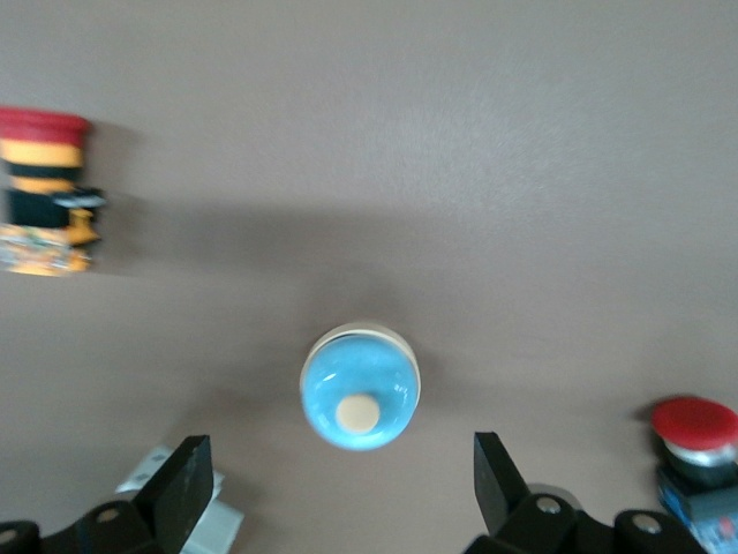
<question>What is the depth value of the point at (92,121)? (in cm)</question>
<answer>Roughly 22.4 centimeters</answer>
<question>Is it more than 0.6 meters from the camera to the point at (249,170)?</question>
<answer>No</answer>
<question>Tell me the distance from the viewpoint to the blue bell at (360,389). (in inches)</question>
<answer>Roughly 8.3 inches</answer>
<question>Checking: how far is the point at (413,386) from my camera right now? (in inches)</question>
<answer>Roughly 8.7 inches</answer>
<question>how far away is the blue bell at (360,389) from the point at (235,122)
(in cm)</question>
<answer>Roughly 14.5 centimeters</answer>
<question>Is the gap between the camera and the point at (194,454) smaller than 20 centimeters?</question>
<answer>Yes</answer>
